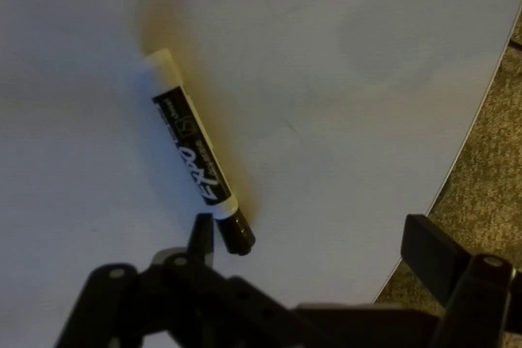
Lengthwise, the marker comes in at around 0.119 meters.
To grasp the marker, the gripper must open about 0.016 meters.
